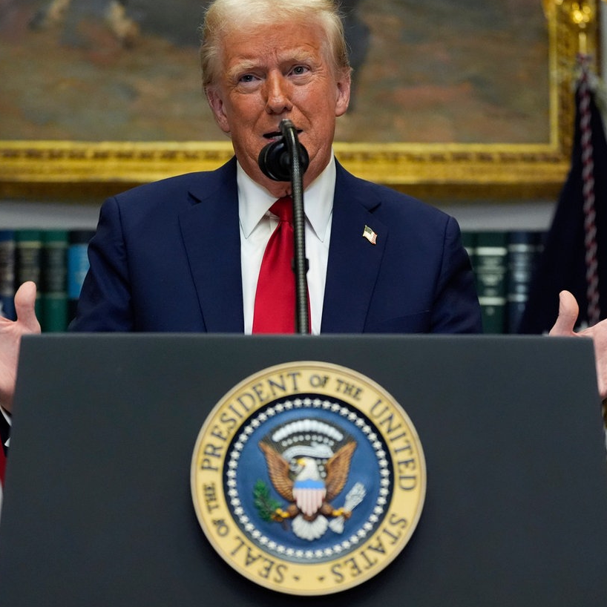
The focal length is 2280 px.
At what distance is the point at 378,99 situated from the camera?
861 centimetres

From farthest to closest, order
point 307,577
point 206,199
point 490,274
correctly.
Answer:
point 490,274 > point 206,199 > point 307,577

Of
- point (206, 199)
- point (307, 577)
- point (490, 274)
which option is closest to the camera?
point (307, 577)

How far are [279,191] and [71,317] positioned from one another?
3.36 metres

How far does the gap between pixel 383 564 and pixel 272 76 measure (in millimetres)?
2214

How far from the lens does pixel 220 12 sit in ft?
15.7

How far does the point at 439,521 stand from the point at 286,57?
84.1 inches

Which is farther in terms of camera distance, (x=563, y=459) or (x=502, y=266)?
(x=502, y=266)

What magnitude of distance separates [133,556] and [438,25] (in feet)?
20.5

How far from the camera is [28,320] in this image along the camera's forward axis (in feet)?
12.1

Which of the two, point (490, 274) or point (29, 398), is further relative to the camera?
point (490, 274)

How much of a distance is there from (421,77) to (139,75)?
3.49ft

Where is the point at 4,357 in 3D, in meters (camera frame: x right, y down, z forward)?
(-0.49, 0.09, 3.72)

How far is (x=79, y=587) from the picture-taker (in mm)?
2606

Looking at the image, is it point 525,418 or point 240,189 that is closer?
point 525,418

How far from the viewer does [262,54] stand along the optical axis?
15.3 ft

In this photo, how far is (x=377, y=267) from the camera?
4402mm

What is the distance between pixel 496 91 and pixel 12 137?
182cm

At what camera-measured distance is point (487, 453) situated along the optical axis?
8.90 ft

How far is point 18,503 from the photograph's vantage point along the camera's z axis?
2658 millimetres

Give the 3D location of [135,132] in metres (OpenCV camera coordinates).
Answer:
(-0.62, -0.63, 8.44)

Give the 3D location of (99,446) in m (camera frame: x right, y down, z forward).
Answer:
(-0.24, 0.17, 2.71)

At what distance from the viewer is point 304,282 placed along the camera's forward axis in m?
3.28
